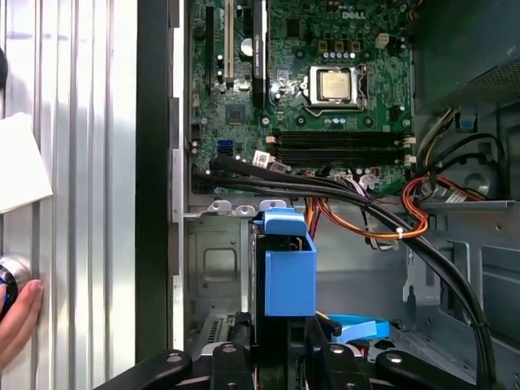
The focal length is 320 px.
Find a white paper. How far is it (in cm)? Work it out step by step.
Position in the image: (24, 179)
Opposite edges: (2, 119), (26, 203)
Apparent size = √((26 − 2)² + (203 − 119)²) = 87 px
Actual size ≈ 9.7 cm
Distance = focal length × actual size / apparent size = 320 × 9.7 / 87 = 35.7 cm
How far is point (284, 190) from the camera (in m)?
0.279
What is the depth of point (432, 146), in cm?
35.2
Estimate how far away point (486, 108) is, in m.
0.348
